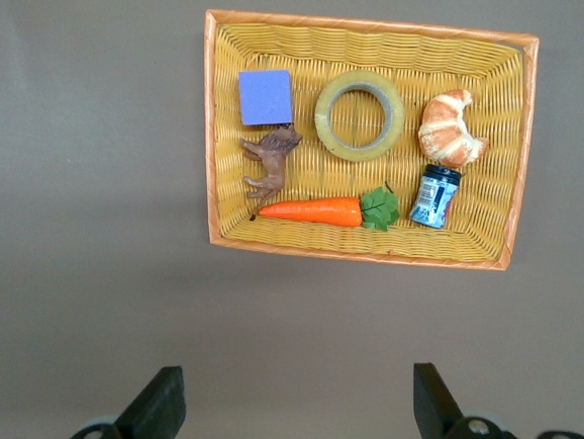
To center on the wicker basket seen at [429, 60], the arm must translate right.
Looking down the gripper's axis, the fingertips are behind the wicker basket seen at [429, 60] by 355 millimeters.
